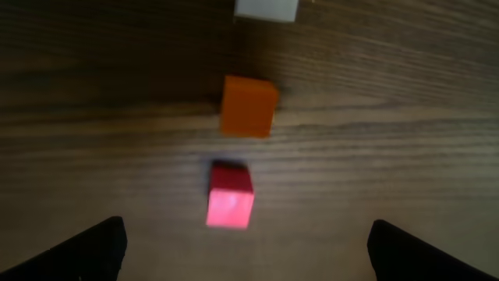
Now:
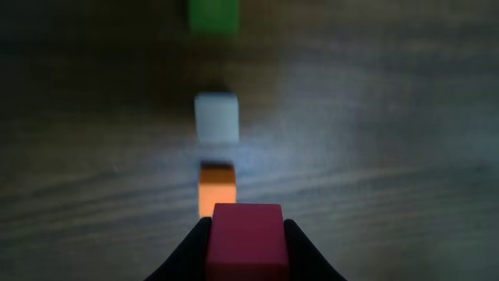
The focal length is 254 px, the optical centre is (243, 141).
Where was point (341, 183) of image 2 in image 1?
[393, 122]
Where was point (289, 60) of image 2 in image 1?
out of view
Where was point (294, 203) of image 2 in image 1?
[332, 140]
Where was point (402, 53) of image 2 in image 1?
out of view
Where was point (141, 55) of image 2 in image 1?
out of view
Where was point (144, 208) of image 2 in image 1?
[142, 123]
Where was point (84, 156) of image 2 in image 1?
[63, 32]
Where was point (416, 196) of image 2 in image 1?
[472, 151]
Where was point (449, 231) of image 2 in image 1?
[494, 198]
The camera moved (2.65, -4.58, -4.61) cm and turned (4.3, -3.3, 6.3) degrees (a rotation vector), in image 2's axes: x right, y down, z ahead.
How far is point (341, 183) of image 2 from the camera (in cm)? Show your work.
In image 1: (393, 122)
Lens distortion: small
With the camera's turn undone = (393, 122) rotated by (-4.3, 3.3, -6.3) degrees = (410, 123)
Shift in x = 410 - 341 = 69 px
Pixels from centre = 410 - 243 = 167 px
Depth = (focal length * move right - pixels from centre * move ahead) / shift = (254 * 2.65 - 167 * (-4.61)) / 69 = (673.1 - (-769.87)) / 69 = 1442.97 / 69 = 20.9 cm
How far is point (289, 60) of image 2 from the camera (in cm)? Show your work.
In image 1: out of view, so can't triangulate
Depth by eye ≈ 17.2 cm
